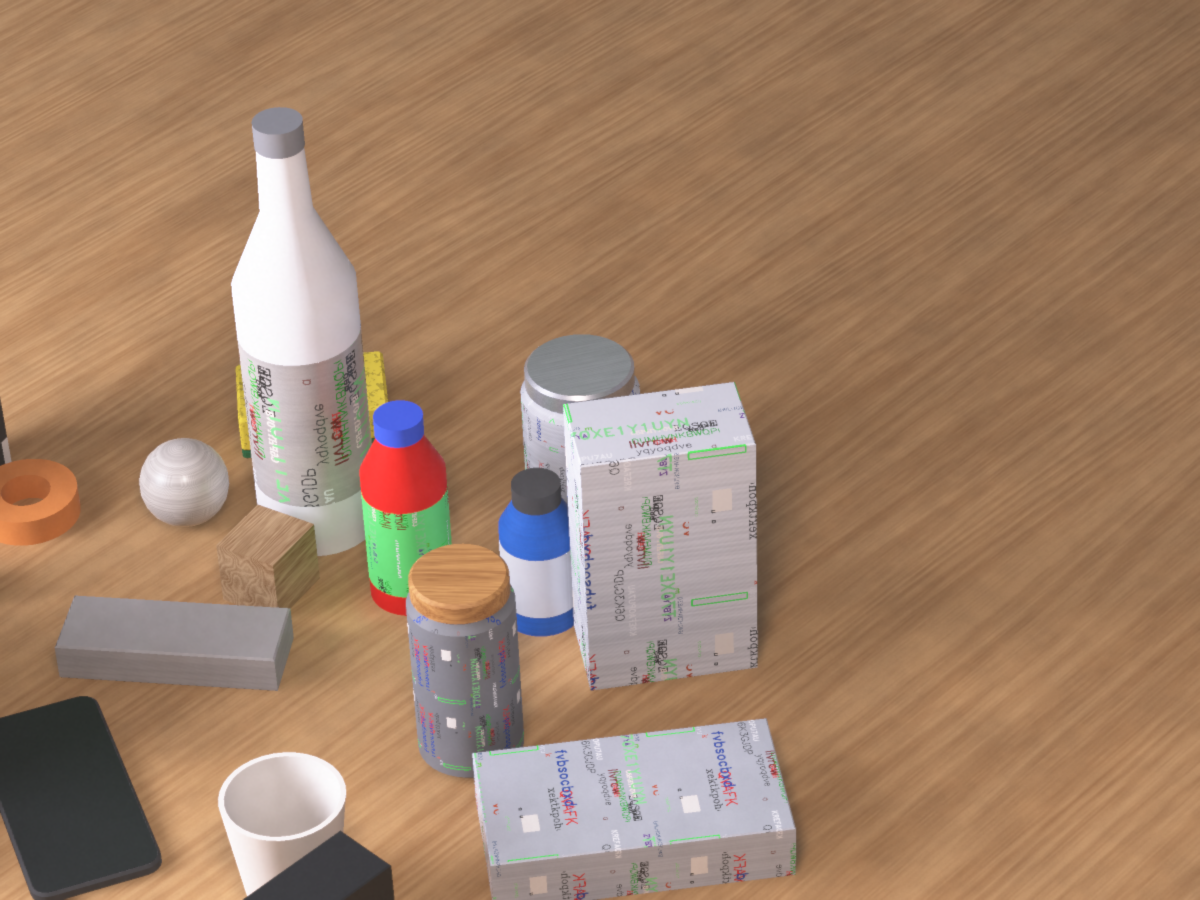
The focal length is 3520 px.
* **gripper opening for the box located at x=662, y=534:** 0.1 m
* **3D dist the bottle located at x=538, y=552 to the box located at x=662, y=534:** 0.1 m
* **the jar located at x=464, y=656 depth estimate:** 2.0 m
